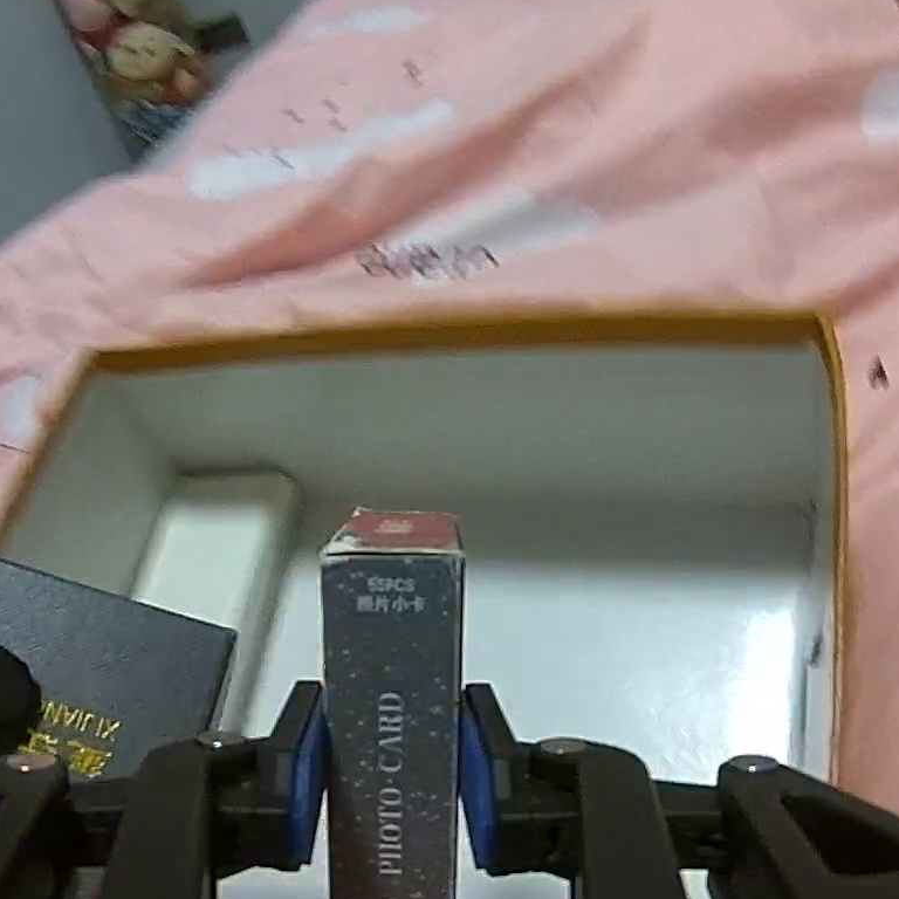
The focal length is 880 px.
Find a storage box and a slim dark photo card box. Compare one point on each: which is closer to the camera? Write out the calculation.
Storage box: at (469, 331), depth ≈ 29.7 cm
Slim dark photo card box: at (392, 713), depth ≈ 11.9 cm
Comparison: 11.9 < 29.7
Closer: slim dark photo card box
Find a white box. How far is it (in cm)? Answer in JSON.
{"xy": [221, 539], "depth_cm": 39.8}
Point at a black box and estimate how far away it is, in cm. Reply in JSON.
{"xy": [81, 650], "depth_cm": 20.0}
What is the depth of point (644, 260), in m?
0.425
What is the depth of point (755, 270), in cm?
40.3
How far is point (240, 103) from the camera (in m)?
0.839
